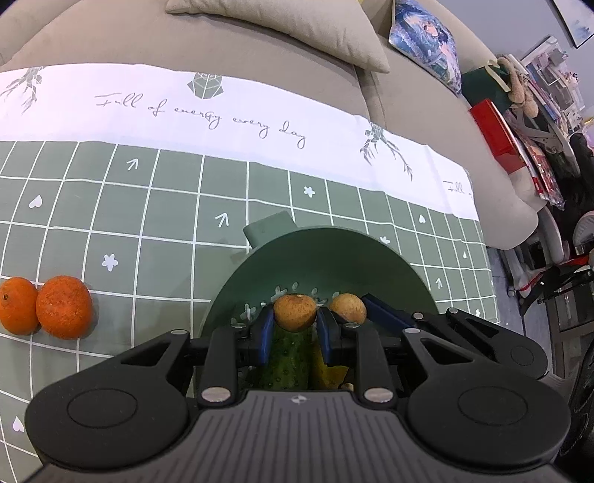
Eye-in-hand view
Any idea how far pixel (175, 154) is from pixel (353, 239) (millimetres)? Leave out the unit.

189

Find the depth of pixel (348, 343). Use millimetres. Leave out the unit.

103

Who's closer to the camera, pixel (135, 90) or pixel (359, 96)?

pixel (135, 90)

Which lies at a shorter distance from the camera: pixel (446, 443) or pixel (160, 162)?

pixel (446, 443)

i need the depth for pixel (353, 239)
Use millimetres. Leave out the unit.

198

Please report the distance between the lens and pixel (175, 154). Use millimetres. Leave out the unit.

244

